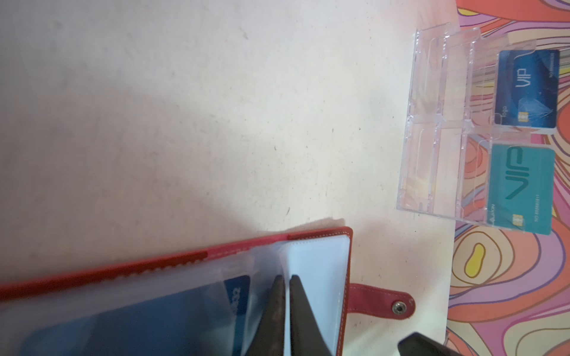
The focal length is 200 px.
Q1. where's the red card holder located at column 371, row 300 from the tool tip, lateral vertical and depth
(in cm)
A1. right: 6.3 cm / down: 5.7 cm / forward: 3.0 cm

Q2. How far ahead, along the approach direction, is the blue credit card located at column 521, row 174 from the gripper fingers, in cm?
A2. around 13.2 cm

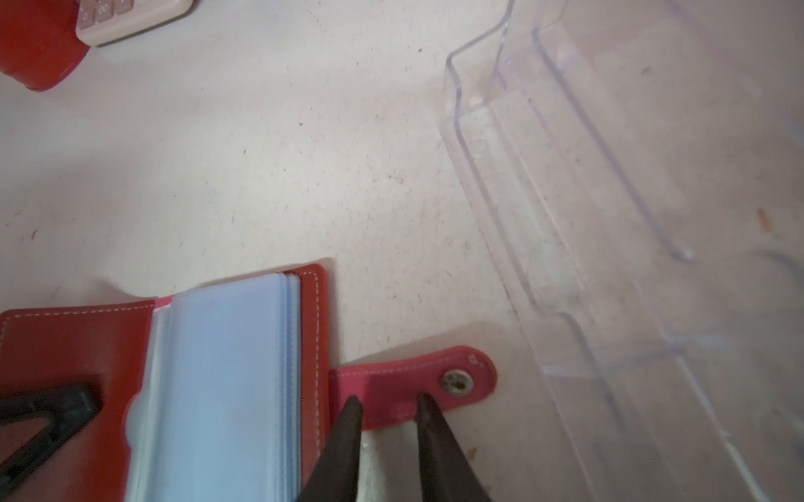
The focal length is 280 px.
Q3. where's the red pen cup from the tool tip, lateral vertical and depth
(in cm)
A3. left: 28.1 cm / up: 12.2 cm / forward: 21.8 cm

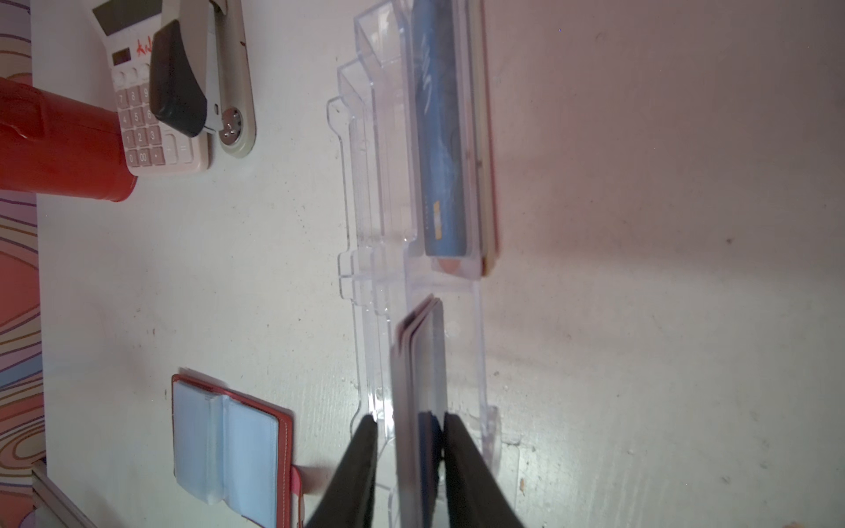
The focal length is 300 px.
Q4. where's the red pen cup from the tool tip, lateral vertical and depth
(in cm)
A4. left: 31.6 cm / up: 6.5 cm / forward: 22.0 cm

